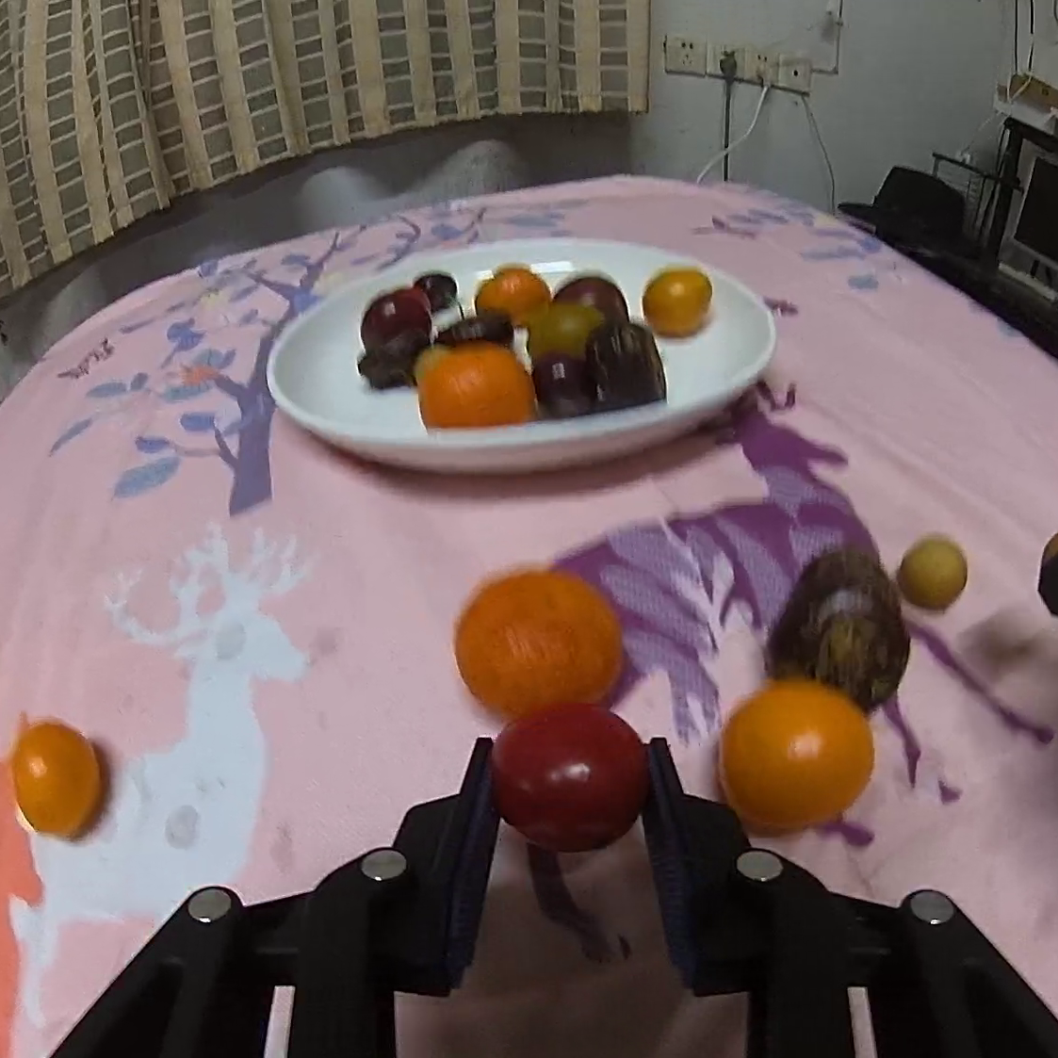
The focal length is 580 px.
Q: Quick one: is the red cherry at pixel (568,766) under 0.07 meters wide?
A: Yep
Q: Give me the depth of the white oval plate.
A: Approx. 0.258 meters
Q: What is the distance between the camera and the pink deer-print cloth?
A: Approx. 0.203 meters
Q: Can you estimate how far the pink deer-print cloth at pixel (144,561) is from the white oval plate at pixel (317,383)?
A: Approx. 0.124 meters
